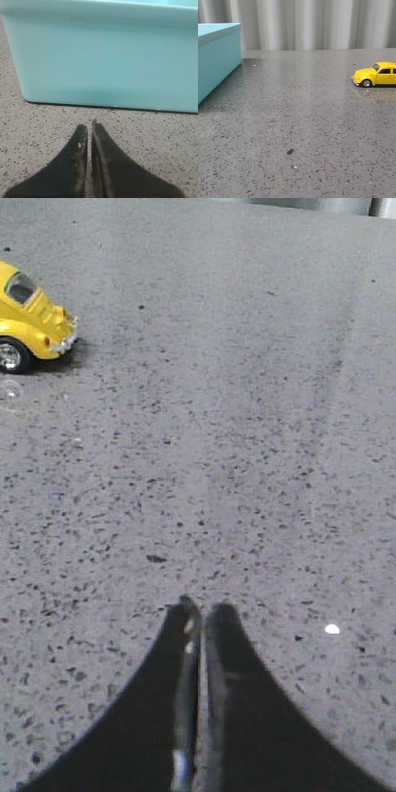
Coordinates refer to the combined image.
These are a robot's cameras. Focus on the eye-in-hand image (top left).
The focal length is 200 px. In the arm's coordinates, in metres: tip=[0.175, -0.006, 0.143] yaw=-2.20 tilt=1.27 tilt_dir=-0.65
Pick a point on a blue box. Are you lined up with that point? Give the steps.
Blue box: at (122, 54)
Going straight down, the gripper lands at: (80, 184)
Gap right in the picture ≈ 0.022 m
Gap up in the picture ≈ 0.074 m
Picture right, in the arm's axes = (cos(yaw), sin(yaw)) = (cos(-2.20), sin(-2.20)) = (-0.589, -0.808)
Picture up, in the arm's axes = (-sin(yaw), cos(yaw)) = (0.808, -0.589)
Move = gap right * picture right + gap up * picture up = 0.022 * (-0.589, -0.808) + 0.074 * (0.808, -0.589) = (0.047, -0.061) m
Target = tip + move = (0.175, -0.006) + (0.047, -0.061) = (0.222, -0.067) m
Distance to move = sqrt(0.047^2 + (-0.061)^2) = 0.077 m
Lined up (within 0.02 m)? 0.077 >= 0.02, so no
